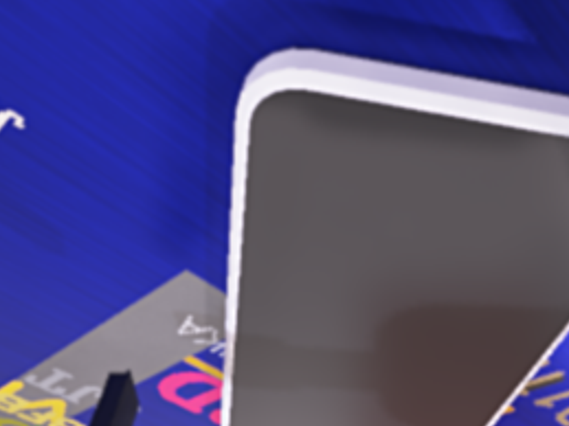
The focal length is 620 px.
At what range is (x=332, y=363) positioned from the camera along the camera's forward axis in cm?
14.4

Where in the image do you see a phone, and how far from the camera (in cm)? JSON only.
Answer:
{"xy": [416, 255], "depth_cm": 11.1}

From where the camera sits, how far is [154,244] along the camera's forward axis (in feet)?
0.438

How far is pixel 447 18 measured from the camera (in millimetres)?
86

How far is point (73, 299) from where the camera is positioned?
0.154 meters
